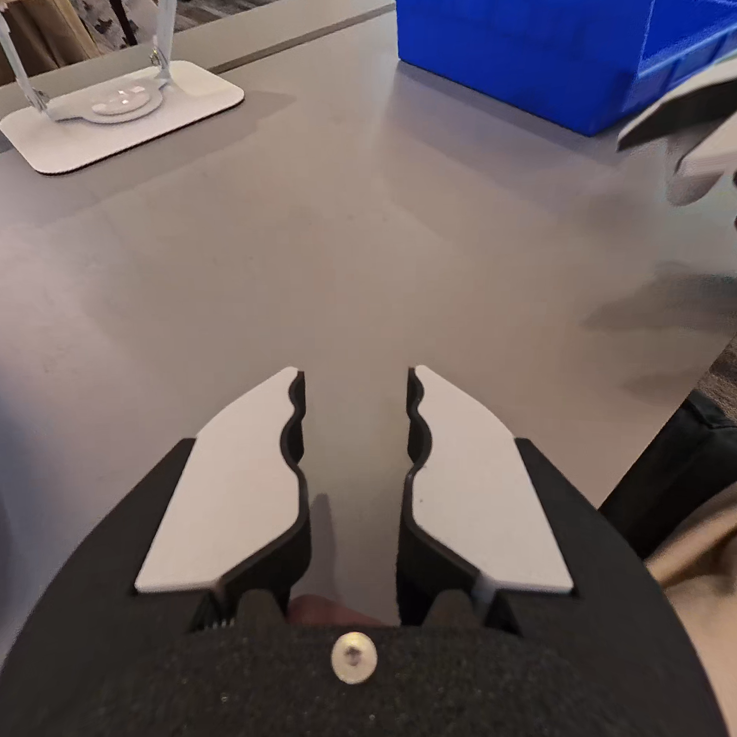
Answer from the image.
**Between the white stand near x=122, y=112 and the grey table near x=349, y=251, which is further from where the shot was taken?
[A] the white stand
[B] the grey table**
A

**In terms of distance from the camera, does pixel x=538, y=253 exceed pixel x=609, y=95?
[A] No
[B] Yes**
A

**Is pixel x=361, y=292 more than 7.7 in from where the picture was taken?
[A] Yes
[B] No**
A

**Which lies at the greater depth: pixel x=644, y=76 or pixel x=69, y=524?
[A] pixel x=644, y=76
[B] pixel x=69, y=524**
A

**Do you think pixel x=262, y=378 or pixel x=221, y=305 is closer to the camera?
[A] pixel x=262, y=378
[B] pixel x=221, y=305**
A

